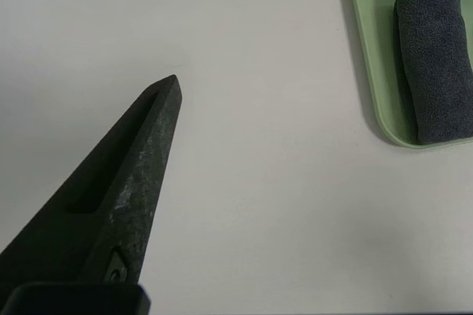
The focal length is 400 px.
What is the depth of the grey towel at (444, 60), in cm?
30.6
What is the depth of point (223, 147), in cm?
30.1
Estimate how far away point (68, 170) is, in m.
0.276
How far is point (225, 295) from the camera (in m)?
0.283
